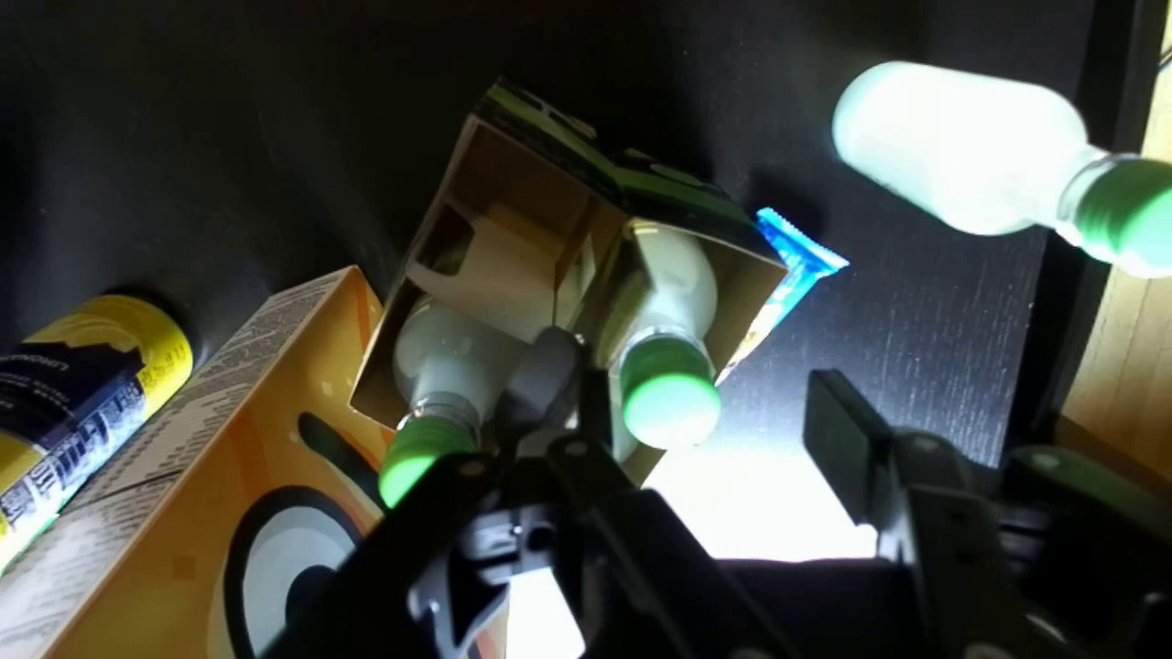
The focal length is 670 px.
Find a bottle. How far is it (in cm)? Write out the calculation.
Position in the image: (966, 140)
Opposite edges: (992, 233), (1030, 85)
Size in the image = √((1030 − 992)² + (233 − 85)²) = 153 px
Real size ≈ 4.8 cm
Distance = focal length × real size / size in the image = 670 × 4.8 / 153 = 21.0 cm
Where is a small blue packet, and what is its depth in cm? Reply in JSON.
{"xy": [811, 262], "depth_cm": 32.2}
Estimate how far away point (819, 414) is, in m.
0.16
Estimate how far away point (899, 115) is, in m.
0.25
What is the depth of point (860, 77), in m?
0.29
